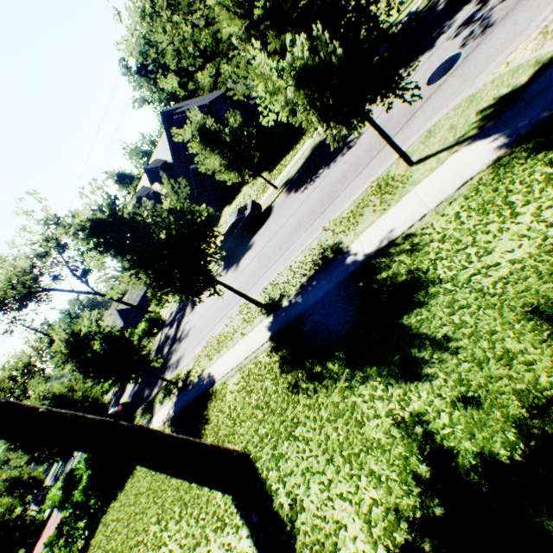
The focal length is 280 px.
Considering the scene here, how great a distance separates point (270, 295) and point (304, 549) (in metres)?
7.65

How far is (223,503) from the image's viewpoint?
607 cm

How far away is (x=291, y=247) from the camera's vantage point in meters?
11.9

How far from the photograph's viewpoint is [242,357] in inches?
399

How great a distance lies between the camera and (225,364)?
438 inches

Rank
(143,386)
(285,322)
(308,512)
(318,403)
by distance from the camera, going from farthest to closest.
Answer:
(143,386) → (285,322) → (318,403) → (308,512)

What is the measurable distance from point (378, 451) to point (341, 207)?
25.9 ft

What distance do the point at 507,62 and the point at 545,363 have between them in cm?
749

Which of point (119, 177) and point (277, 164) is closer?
point (277, 164)

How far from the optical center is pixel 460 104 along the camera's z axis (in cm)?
712

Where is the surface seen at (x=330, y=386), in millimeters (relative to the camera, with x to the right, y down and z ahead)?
(1085, 2213, 5555)

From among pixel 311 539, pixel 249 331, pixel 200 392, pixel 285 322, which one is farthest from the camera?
pixel 200 392

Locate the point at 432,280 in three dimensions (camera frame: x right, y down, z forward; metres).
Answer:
(2.78, 0.07, 4.92)

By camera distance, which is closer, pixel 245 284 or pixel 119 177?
pixel 245 284

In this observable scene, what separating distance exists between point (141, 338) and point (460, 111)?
36912mm

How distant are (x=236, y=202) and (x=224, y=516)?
2785cm

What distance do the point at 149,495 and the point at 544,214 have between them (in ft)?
44.7

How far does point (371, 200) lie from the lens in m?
8.19

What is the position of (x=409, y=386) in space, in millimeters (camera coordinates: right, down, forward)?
(1988, 1640, 4117)

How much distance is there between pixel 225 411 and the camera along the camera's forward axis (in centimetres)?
890

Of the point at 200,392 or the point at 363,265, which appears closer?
the point at 363,265

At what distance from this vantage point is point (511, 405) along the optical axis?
2.89 metres

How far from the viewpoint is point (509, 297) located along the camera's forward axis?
365 cm
